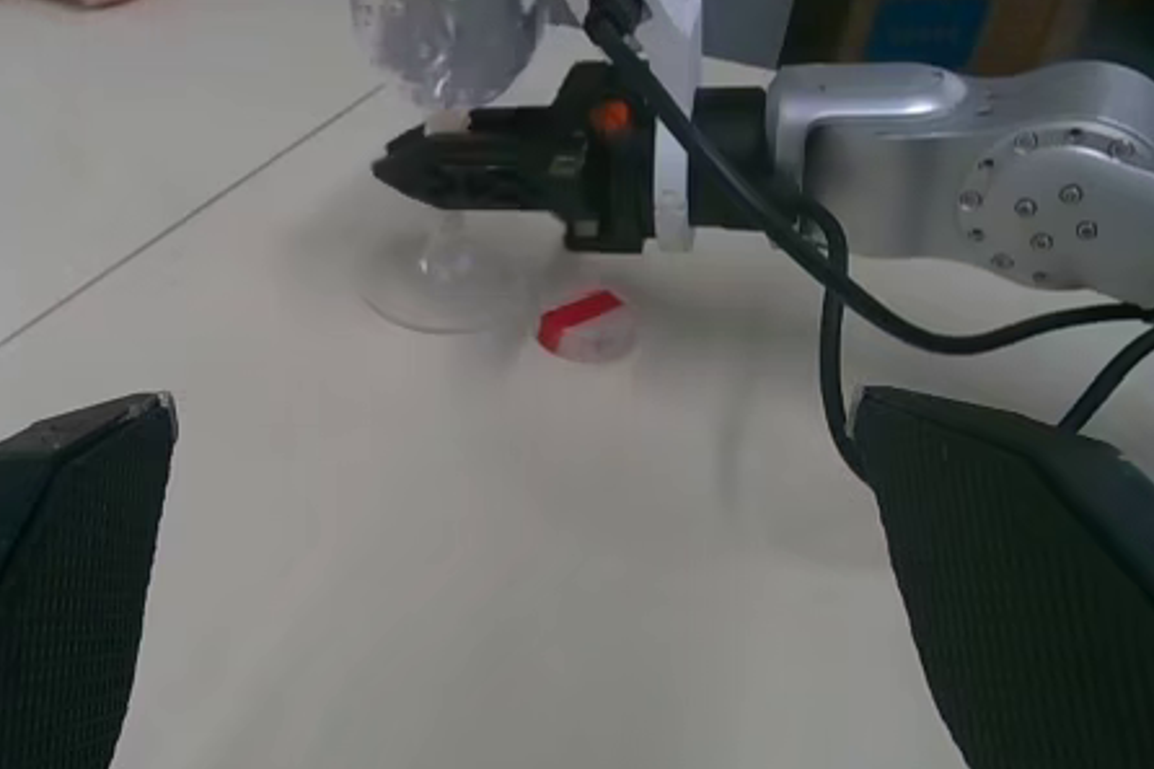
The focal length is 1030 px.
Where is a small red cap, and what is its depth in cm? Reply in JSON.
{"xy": [586, 324], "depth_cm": 37.6}
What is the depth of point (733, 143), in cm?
31.7
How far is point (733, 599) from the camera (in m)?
0.29
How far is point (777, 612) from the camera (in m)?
0.29
